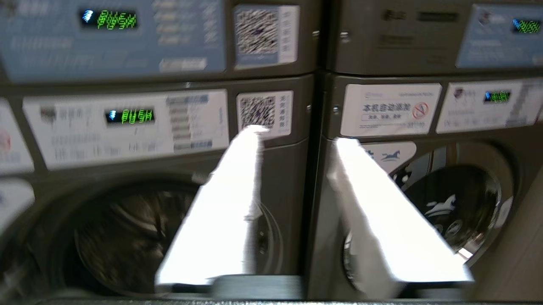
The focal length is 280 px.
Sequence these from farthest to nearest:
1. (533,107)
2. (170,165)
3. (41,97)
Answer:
1. (533,107)
2. (170,165)
3. (41,97)

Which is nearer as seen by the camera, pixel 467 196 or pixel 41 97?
pixel 41 97

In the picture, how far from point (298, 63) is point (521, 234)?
0.98m

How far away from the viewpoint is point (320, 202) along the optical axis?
653 millimetres

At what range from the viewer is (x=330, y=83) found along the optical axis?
528 mm

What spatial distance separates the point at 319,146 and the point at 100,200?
0.43m

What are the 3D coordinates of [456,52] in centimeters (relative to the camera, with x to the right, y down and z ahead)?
(35.1, -19.0, 51.6)

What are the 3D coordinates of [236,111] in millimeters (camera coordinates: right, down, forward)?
(-60, -71, 472)

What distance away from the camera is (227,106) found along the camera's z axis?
1.513 ft

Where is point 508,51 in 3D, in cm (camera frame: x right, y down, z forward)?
(47.9, -20.4, 54.9)

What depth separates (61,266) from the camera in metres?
0.50

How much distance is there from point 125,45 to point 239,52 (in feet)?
0.53

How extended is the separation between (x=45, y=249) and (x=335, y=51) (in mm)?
621

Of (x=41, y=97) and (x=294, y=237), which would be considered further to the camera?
(x=294, y=237)

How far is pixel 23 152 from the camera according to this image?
0.39 m

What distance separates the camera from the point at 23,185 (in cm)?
41.3

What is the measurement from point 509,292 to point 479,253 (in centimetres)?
33.1

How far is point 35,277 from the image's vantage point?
488mm

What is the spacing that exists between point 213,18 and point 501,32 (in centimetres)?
53.4

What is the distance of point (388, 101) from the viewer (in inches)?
20.77

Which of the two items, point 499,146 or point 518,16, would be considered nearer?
point 518,16

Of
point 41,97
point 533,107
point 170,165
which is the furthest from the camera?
point 533,107

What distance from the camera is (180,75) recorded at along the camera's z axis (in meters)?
0.41
